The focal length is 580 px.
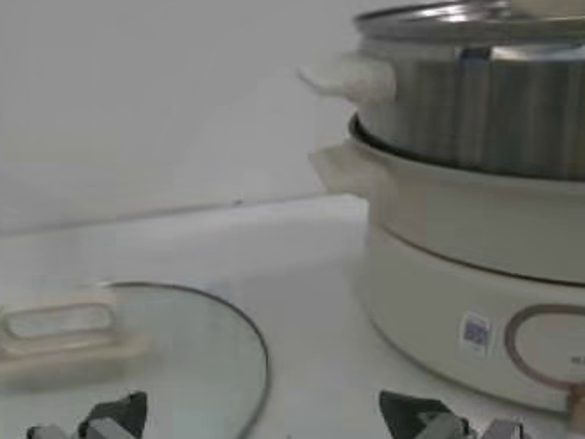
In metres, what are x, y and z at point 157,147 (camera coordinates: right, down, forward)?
(-0.162, -0.085, 0.685)

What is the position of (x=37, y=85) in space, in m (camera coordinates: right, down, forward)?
(-0.286, -0.150, 0.635)

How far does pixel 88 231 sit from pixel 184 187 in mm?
127

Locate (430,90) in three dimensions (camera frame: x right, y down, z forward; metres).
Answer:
(0.071, -0.066, 0.316)

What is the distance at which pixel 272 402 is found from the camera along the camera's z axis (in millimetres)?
372

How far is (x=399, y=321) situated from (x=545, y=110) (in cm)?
16.8

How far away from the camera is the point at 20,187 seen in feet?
2.20

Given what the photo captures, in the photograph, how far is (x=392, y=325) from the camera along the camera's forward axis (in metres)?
0.40

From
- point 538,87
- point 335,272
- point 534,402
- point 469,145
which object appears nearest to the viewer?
point 538,87

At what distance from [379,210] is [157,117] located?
37.8 cm

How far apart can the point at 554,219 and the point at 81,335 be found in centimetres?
30.3

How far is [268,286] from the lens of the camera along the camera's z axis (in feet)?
1.73

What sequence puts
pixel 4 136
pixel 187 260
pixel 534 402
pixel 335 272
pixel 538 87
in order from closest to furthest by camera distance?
pixel 538 87, pixel 534 402, pixel 335 272, pixel 187 260, pixel 4 136

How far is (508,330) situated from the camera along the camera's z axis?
330mm

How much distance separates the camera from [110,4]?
24.45 inches

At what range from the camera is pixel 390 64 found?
13.32 inches

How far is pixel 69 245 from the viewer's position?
25.03 inches

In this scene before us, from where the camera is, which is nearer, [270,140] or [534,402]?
[534,402]

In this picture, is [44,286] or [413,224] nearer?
[413,224]

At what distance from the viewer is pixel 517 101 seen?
0.29m

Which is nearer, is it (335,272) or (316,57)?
(335,272)

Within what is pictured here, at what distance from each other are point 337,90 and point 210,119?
0.36m

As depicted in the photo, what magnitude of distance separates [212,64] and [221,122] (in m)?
0.07
